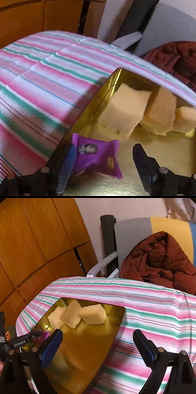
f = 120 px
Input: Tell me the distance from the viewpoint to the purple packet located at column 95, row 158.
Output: 122 mm.
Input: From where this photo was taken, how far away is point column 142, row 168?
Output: 78 mm.
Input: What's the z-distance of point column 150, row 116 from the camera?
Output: 175 mm.
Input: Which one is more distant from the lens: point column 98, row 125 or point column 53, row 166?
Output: Point column 98, row 125.
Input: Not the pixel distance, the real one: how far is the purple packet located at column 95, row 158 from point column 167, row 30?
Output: 937 mm.
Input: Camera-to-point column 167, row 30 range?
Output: 684 mm.
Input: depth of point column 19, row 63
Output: 281 mm.
